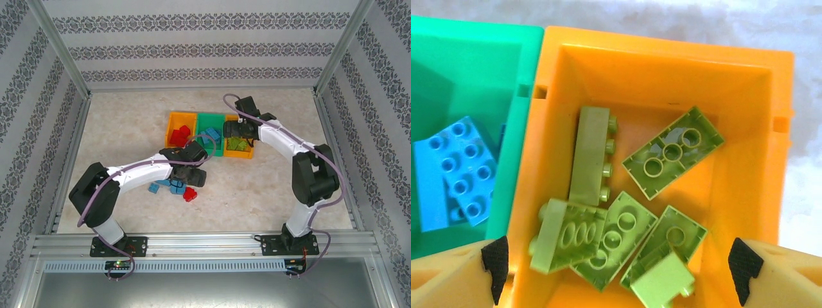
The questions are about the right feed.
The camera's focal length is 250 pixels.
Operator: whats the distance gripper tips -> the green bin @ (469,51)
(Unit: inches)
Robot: 5.8 in, roughly.
